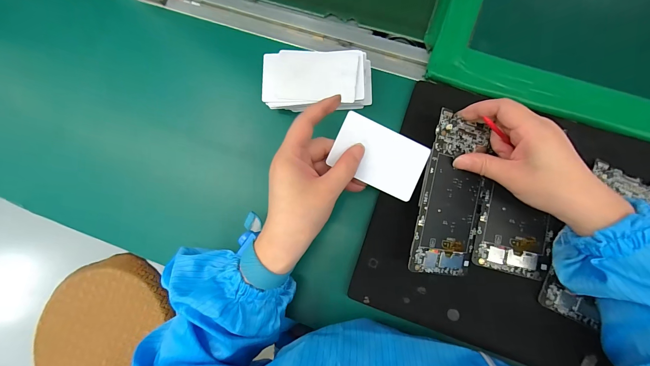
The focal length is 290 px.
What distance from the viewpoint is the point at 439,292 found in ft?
0.99

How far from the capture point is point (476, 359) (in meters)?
0.24

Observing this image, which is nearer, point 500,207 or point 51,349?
point 500,207

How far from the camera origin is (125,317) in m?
0.61

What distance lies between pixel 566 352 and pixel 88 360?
80.5 centimetres

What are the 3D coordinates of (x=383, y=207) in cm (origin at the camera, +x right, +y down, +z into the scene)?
(6.3, 2.7, 31.3)

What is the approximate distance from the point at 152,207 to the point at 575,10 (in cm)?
64.6

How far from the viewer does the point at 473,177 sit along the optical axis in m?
0.29

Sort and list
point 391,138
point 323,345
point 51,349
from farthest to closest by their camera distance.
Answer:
point 51,349 > point 391,138 > point 323,345

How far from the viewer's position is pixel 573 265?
25.2 centimetres

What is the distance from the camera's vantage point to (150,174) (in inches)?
19.65

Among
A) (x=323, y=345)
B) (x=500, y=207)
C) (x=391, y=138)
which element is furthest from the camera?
(x=500, y=207)

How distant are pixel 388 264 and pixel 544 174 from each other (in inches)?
6.37

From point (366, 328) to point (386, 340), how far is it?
2.0 cm

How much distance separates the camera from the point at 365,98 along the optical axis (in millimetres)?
323

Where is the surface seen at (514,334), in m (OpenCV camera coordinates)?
(0.189, 0.152, 0.291)

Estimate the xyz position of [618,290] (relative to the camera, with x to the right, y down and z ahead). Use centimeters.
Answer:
(21.4, 7.8, 21.2)

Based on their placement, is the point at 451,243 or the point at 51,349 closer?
the point at 451,243

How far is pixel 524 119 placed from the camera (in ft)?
0.79

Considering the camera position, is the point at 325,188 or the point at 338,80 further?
the point at 338,80

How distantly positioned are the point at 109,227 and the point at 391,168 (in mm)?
443

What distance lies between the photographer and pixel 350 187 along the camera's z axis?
276 mm

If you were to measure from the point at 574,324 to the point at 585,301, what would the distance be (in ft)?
0.08
